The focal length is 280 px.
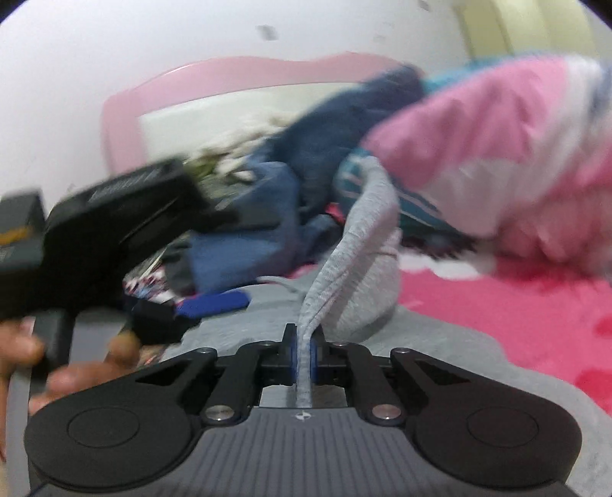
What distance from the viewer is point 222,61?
2.497 ft

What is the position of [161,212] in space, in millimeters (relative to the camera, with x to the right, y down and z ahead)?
(-68, -24, 126)

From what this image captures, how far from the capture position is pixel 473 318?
22.1cm

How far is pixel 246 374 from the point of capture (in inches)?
2.91

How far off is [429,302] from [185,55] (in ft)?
3.362

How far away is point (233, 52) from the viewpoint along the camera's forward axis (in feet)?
2.619

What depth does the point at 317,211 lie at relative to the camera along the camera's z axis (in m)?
0.406

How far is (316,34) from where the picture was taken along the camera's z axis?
0.902 meters

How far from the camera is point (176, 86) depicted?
71.7cm

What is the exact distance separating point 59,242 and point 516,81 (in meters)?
0.403

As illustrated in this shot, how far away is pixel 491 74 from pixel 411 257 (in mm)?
257

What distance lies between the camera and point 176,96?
72.3 centimetres

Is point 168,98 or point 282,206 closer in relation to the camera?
point 282,206

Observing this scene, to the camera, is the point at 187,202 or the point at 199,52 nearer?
the point at 187,202

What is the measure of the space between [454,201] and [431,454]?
13.36 inches

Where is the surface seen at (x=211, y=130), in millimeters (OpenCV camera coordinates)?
(-277, -403, 778)

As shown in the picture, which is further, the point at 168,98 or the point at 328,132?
the point at 168,98

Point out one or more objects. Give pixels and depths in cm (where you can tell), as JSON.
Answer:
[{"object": "grey sweatpants", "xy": [356, 237]}, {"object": "bed cover", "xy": [516, 302], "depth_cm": 21.9}, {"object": "pink headboard", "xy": [237, 73], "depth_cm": 78.6}]
